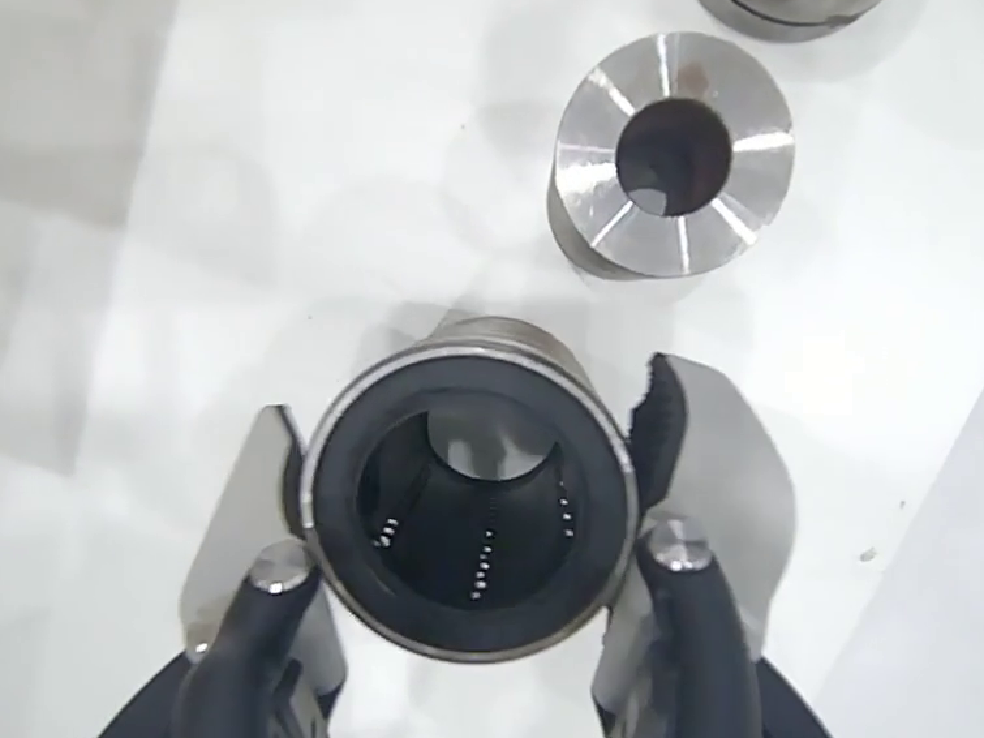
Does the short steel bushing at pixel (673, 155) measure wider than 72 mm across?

no

